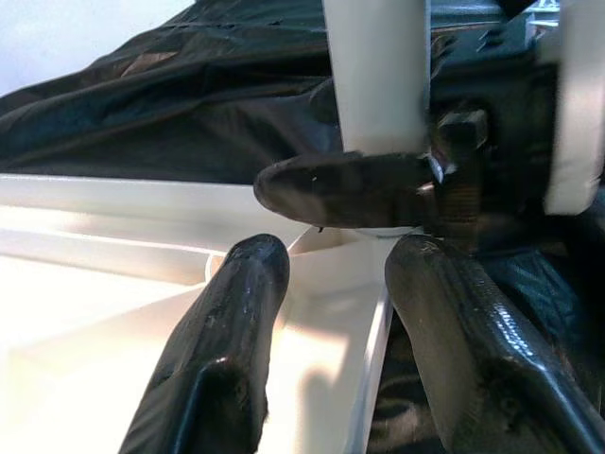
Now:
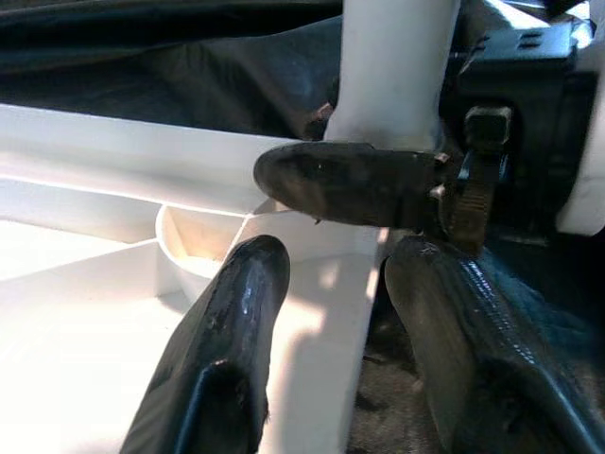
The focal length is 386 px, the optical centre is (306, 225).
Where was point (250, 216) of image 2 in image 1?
hidden
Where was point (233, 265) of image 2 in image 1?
on the gripper
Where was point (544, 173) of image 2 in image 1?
moved
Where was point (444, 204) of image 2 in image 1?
moved
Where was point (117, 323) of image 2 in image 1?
hidden
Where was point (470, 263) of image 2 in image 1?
on the gripper
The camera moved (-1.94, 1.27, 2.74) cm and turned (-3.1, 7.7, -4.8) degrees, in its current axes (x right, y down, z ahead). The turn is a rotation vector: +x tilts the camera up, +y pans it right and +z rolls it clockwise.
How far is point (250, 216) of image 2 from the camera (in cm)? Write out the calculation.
Same point in image 1: hidden, so can't triangulate
Depth: about 17.1 cm
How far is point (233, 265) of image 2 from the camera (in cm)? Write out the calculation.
Same point in image 1: it moves with the camera, so can't triangulate
Depth: about 7.8 cm
